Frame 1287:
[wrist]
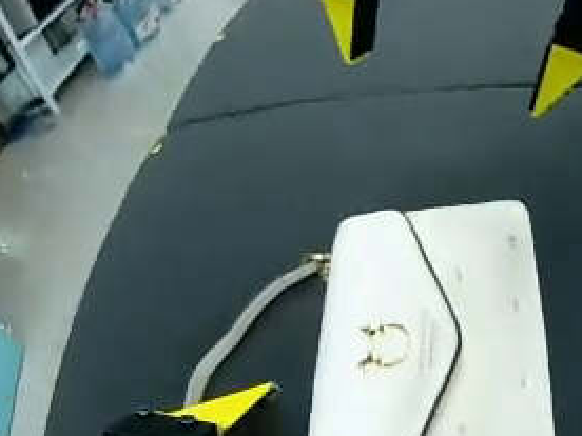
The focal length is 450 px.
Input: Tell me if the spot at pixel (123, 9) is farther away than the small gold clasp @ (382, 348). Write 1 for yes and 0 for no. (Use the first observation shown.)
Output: 1
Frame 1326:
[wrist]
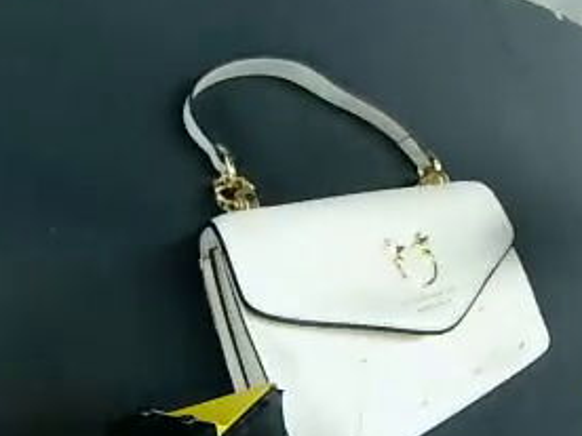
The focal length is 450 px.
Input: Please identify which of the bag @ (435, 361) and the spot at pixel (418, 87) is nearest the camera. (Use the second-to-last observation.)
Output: bag @ (435, 361)
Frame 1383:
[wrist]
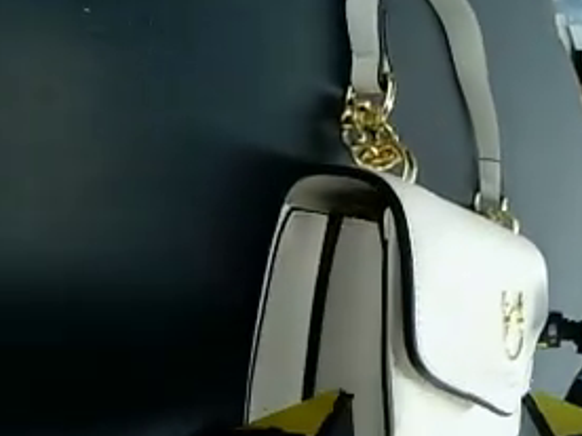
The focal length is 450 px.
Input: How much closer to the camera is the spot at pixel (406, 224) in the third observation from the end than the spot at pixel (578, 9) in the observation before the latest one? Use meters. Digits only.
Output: 2.605
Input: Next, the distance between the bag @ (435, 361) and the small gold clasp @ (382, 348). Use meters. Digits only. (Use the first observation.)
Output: 0.031
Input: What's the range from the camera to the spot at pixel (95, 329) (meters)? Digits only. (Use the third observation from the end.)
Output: 0.410
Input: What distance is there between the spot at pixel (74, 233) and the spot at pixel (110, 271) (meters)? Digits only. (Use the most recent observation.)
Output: 0.015
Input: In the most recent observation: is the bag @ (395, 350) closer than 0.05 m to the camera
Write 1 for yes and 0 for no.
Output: 0
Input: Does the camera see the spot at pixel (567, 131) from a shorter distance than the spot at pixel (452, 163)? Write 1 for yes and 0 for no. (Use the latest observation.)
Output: 0
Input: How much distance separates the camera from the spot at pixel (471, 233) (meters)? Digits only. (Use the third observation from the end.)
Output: 0.267
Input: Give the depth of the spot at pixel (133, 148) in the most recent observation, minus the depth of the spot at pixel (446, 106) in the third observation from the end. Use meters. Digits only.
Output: -0.319
